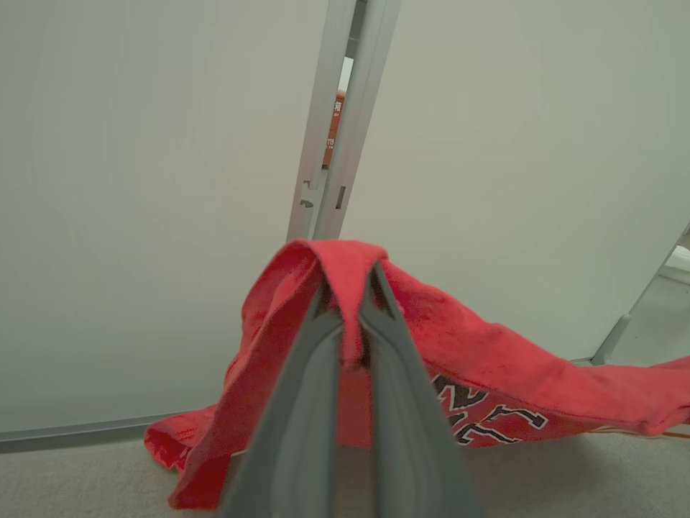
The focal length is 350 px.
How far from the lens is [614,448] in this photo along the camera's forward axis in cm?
37.7

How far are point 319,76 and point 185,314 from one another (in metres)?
0.37

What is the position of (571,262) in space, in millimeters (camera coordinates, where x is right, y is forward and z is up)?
(468, 720, -6)

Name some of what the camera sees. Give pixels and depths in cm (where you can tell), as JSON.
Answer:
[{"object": "metal post", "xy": [343, 122], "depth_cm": 44.0}, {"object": "garment", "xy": [528, 375]}]

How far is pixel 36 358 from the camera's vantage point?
457mm

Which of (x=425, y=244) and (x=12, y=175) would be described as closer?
(x=12, y=175)

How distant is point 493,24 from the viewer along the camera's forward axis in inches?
17.08

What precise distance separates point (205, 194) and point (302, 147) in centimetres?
13.4

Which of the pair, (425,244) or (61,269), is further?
(425,244)

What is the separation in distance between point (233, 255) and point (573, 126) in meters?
0.56

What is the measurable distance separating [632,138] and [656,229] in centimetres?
28.9

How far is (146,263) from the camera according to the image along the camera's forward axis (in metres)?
0.45

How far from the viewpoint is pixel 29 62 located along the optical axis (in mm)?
312

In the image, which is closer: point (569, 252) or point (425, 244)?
point (425, 244)

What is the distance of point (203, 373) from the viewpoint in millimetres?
557

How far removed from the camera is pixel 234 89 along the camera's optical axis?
14.99 inches

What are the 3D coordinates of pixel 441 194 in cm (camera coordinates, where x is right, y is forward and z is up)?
(14.8, 53.6, 9.9)

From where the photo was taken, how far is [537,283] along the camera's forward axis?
0.72 m
